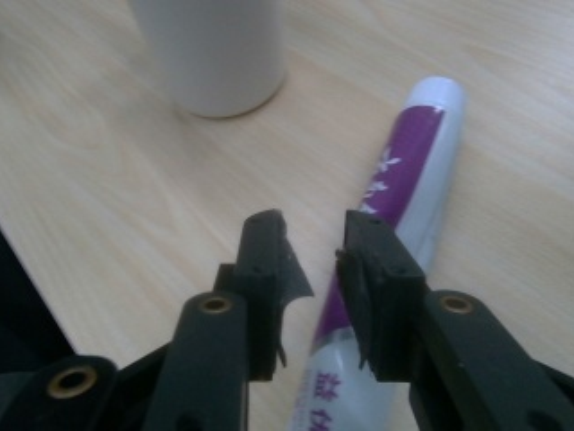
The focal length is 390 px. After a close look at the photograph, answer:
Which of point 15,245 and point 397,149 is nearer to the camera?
point 397,149

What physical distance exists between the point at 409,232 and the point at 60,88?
0.237 meters

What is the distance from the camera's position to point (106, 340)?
159 millimetres

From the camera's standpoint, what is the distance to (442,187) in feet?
0.516

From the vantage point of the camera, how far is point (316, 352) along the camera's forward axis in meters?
0.122

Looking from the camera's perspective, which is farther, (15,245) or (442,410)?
(15,245)

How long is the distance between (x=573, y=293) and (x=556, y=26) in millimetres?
168

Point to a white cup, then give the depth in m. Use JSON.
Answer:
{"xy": [210, 54], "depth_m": 0.177}

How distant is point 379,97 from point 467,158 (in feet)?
0.191

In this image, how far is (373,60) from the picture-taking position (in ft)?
0.758

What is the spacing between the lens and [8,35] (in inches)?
11.20

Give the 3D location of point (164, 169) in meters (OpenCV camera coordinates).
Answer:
(-0.065, -0.024, 0.203)

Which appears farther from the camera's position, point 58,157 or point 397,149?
point 58,157

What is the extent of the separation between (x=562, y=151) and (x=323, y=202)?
0.113m

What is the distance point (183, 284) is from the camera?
0.168 m

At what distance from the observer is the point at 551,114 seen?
0.196 metres

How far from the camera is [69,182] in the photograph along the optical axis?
0.207m

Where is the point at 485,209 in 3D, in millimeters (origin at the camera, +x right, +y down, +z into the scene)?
(87, -3, 173)
